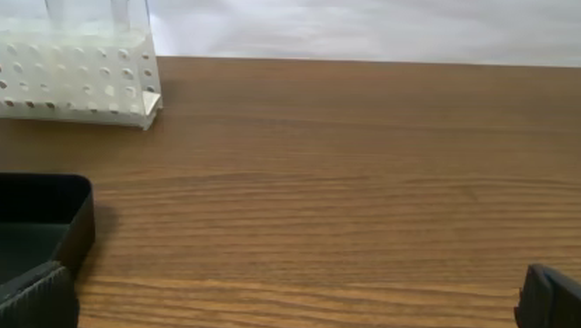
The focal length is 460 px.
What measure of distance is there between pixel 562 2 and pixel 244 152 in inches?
17.87

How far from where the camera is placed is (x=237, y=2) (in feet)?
1.904

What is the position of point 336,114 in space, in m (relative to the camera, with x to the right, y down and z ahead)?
(0.051, -0.055, 0.506)

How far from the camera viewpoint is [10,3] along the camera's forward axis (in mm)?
587

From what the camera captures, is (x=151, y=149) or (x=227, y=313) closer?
(x=227, y=313)

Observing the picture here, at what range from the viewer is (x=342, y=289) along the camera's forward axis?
310 mm

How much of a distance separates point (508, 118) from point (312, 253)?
303 mm

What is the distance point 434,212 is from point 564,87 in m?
0.327

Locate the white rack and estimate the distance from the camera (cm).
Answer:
[60, 77], 44.9 cm

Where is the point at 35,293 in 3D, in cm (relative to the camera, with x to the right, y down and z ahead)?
(-4.8, 2.5, 8.8)

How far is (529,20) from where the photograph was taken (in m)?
0.585

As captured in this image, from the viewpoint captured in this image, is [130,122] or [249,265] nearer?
[249,265]

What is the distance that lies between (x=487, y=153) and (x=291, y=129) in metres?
0.196

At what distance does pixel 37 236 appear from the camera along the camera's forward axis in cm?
34.1

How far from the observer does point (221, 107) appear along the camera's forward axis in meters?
0.513

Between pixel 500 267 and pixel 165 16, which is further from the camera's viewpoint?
pixel 165 16

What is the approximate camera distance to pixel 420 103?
0.531 metres

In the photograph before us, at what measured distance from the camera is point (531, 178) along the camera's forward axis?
415 millimetres
